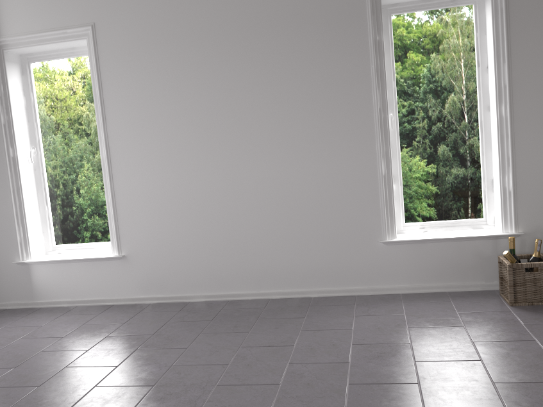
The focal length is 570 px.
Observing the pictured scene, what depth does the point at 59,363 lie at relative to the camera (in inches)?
122

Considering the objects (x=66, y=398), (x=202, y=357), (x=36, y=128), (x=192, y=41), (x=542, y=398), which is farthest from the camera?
(x=36, y=128)

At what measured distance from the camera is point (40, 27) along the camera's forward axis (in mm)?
4183

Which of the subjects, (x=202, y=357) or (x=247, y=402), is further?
(x=202, y=357)

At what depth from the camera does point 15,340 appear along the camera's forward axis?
3.60 meters

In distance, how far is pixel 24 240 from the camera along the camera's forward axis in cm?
442

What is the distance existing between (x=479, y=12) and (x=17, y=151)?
3.51 meters

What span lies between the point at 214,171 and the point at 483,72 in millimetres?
1974

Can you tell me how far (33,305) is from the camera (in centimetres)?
443

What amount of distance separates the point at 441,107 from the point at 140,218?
2312 mm

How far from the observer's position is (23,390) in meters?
2.75

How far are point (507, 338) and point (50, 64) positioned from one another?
379 cm

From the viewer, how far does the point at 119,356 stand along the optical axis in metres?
3.13

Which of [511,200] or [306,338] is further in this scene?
[511,200]

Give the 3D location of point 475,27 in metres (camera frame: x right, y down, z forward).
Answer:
(1.39, -1.20, 3.92)

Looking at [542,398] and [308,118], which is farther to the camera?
[308,118]

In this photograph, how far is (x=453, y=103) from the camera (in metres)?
4.01

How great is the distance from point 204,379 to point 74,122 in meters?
2.64

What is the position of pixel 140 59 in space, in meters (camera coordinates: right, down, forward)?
(-0.94, -1.03, 4.08)

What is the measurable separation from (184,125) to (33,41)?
1330 mm

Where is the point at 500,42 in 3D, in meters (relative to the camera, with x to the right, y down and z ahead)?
(1.47, -1.03, 3.69)

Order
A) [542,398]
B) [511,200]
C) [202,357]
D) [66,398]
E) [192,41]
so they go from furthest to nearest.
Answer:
[192,41] → [511,200] → [202,357] → [66,398] → [542,398]

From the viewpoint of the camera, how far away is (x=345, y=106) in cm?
387
